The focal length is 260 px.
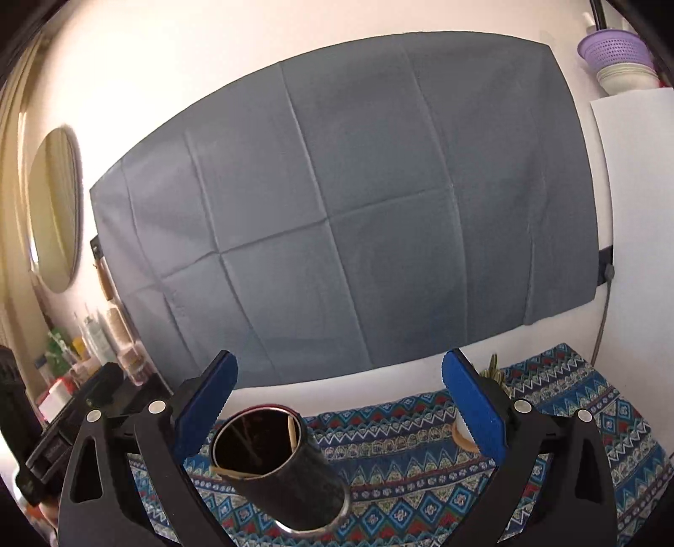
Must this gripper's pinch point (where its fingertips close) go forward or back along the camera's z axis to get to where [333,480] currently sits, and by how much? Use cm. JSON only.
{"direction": "forward", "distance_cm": 10.4}

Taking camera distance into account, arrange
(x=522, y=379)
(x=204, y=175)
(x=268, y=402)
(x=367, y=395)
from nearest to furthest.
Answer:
(x=522, y=379), (x=204, y=175), (x=367, y=395), (x=268, y=402)

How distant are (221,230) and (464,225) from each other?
422 mm

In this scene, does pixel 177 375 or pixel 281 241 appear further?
pixel 177 375

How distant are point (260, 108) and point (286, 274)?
29.6 cm

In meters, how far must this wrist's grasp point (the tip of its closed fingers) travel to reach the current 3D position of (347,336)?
0.35

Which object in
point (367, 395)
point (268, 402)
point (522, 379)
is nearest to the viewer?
point (522, 379)

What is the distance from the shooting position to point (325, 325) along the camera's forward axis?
466mm

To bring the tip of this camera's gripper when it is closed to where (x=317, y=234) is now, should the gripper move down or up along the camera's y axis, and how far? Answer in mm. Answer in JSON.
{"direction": "up", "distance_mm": 111}

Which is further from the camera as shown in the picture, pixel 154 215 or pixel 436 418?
pixel 154 215

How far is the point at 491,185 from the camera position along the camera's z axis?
36.1 cm

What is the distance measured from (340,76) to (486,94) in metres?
0.26

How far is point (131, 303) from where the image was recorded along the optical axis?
50.7 cm

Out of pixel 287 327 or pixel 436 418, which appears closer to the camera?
pixel 436 418

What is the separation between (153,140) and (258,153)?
25.9 centimetres

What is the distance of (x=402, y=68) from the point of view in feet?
1.02

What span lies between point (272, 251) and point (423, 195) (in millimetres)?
267

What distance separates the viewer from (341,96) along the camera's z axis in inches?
13.35

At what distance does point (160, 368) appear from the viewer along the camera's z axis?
1.861ft

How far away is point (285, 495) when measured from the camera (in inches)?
6.78

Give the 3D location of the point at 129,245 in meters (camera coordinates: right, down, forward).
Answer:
(-0.476, -0.082, 0.453)

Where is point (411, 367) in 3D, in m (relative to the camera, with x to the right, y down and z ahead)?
(0.151, 0.172, 0.480)

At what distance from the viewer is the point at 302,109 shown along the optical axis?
35.1cm

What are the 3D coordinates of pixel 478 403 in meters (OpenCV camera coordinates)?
(0.050, 0.043, 0.073)

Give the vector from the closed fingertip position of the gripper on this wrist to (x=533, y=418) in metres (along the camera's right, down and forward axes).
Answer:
(0.061, 0.007, -0.075)

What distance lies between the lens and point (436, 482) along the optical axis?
0.24m

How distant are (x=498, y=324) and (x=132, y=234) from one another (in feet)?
2.65
